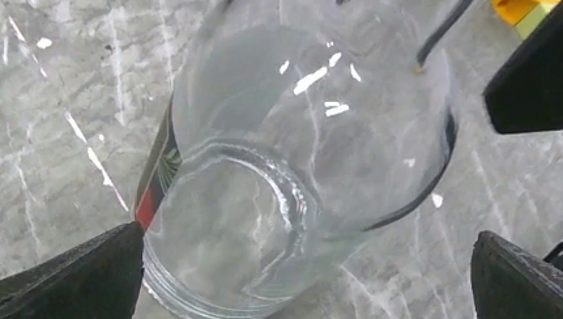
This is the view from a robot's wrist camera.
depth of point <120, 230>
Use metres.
0.141

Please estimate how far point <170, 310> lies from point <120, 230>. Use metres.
0.130

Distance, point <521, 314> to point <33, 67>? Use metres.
0.269

